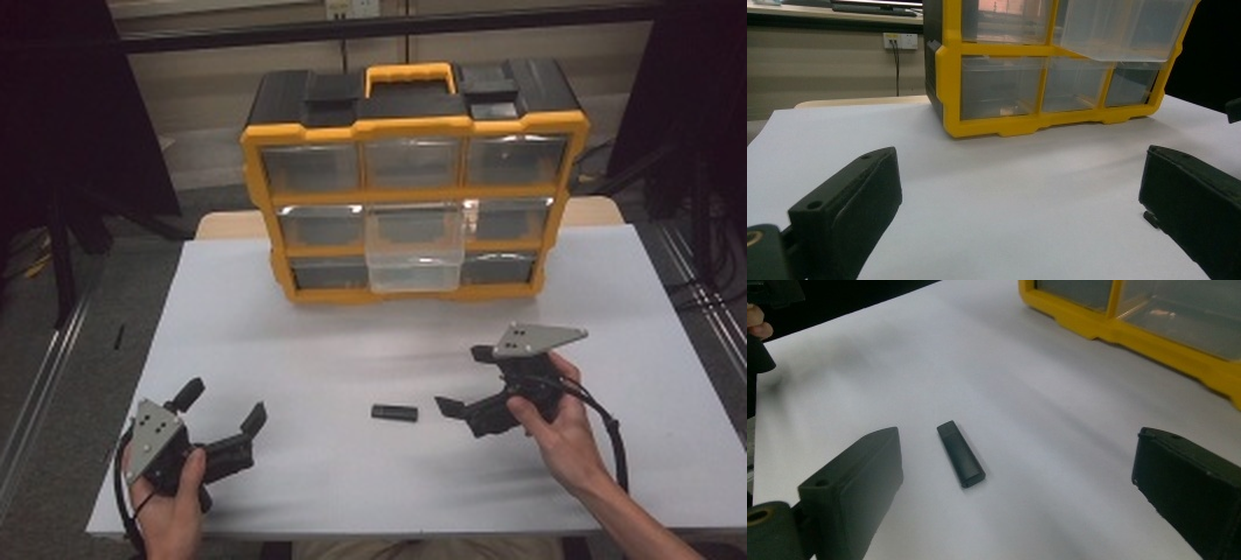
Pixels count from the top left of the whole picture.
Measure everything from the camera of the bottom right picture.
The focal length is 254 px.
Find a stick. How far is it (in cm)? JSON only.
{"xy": [960, 454], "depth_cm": 19.1}
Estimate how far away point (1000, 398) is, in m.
0.236
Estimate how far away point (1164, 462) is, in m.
0.078
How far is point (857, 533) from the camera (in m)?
0.065
